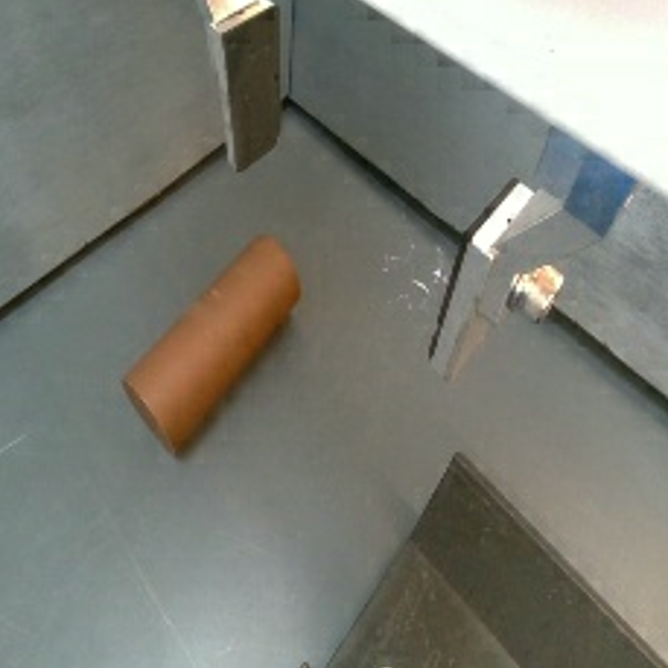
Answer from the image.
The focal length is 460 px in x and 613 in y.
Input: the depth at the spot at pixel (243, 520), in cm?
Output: 23.2 centimeters
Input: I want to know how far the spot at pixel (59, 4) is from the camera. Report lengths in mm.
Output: 285 millimeters
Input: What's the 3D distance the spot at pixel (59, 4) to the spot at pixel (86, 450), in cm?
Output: 21.8 centimeters
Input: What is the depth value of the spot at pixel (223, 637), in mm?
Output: 208 millimeters
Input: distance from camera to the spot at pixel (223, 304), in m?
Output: 0.245 meters
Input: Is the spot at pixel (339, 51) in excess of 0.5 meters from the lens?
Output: No
